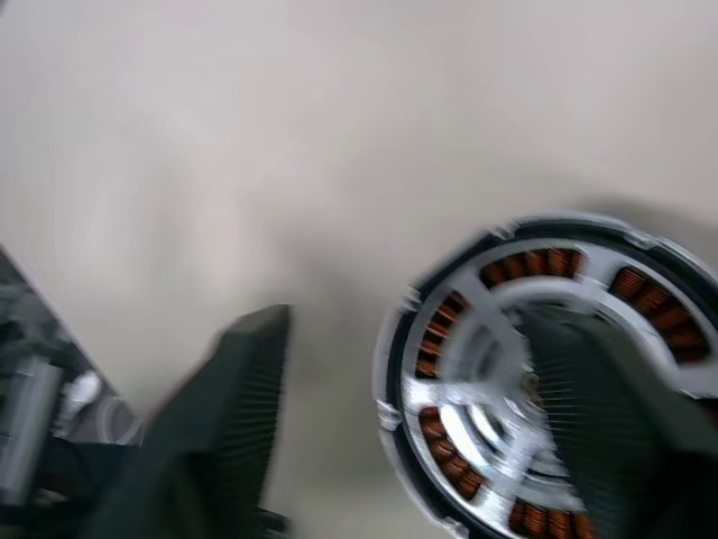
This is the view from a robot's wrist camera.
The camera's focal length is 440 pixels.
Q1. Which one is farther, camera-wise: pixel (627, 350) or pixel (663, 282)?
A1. Pixel (663, 282)

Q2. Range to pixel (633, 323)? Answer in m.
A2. 0.101 meters

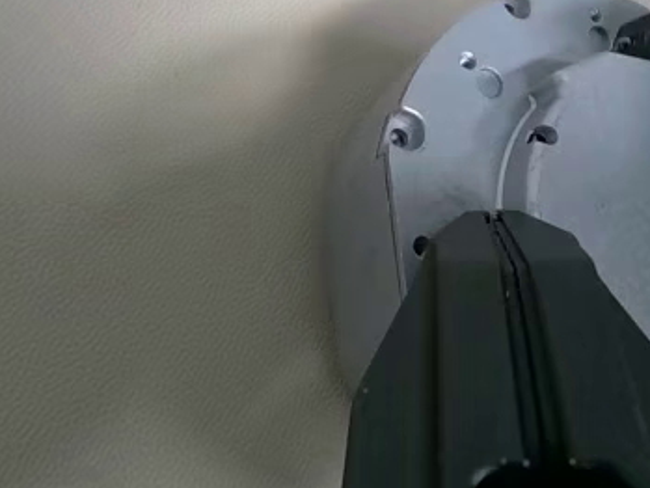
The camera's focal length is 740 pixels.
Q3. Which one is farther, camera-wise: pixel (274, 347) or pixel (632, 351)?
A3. Pixel (274, 347)

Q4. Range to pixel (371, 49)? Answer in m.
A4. 0.139 meters

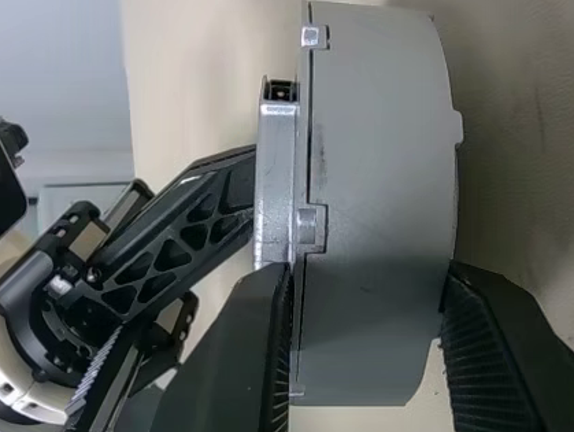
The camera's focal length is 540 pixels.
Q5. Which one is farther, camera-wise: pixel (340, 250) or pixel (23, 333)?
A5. Pixel (23, 333)

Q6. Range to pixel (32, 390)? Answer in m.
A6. 0.174 meters

